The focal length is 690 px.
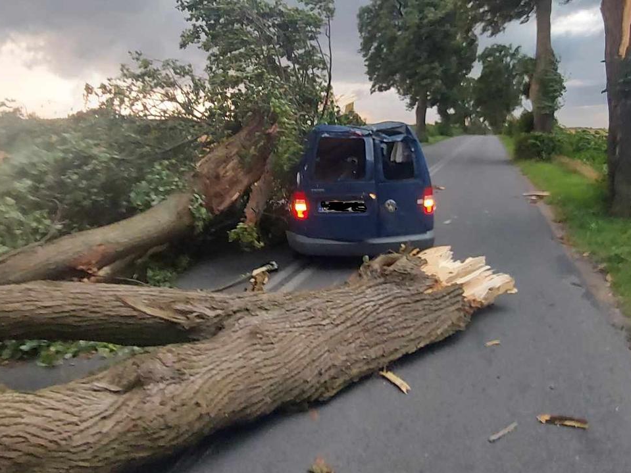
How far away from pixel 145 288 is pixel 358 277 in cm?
219

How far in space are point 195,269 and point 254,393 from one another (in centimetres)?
460

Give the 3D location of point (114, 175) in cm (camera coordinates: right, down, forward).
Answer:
(-242, -73, 841)

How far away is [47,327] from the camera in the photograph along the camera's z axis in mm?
4671

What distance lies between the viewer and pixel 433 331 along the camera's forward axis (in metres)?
6.07

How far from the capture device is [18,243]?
6612 millimetres

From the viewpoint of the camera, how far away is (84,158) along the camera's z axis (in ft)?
27.0

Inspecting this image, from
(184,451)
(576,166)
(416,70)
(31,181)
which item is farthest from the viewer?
(416,70)

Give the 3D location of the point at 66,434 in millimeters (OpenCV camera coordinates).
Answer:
(-1313, 1047, 3694)

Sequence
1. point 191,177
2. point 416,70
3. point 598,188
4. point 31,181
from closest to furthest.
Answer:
point 31,181 < point 191,177 < point 598,188 < point 416,70

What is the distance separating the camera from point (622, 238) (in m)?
10.1

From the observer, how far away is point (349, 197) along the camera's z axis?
8.46 meters

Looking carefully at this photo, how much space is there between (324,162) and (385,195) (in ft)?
2.87

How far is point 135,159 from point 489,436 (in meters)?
6.07

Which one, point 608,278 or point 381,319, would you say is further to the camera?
point 608,278

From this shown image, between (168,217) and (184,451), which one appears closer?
(184,451)

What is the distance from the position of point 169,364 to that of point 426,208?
5.12 metres

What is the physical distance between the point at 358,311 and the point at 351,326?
0.79 feet

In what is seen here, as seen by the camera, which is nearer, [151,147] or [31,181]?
[31,181]

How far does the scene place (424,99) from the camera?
125 feet

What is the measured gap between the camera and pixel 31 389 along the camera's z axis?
5341mm

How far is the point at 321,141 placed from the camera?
28.3 ft

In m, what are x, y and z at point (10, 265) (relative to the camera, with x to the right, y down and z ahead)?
(-2.69, 0.26, 6.19)
